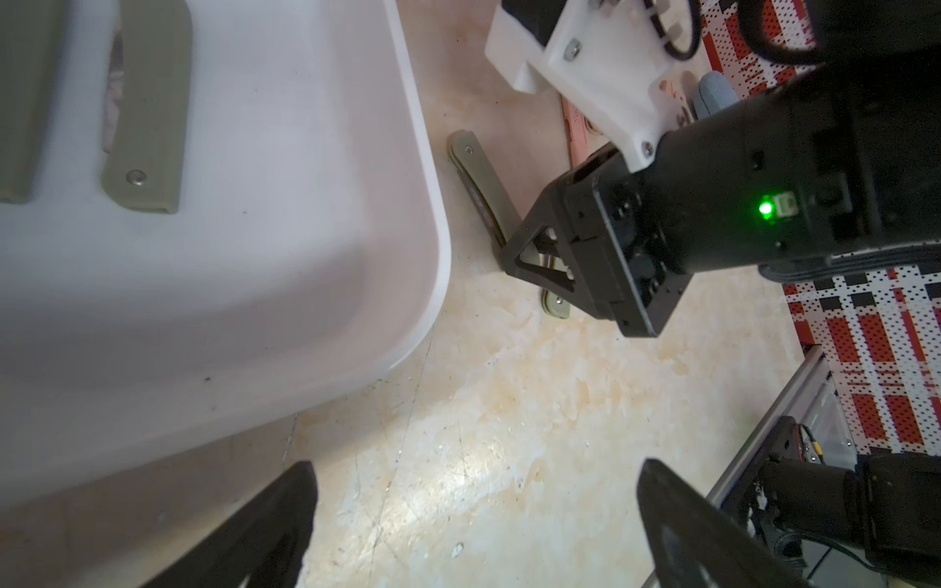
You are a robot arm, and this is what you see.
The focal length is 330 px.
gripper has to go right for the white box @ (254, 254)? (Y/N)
N

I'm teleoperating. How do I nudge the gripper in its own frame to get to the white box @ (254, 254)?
left: 4.0 inches; up: 1.3 inches; forward: 3.1 inches

